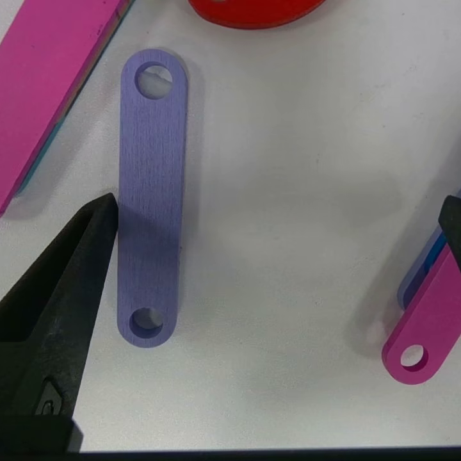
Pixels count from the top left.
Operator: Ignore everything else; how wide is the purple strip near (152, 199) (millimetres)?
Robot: approximately 18 mm
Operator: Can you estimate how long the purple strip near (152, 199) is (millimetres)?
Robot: approximately 88 mm
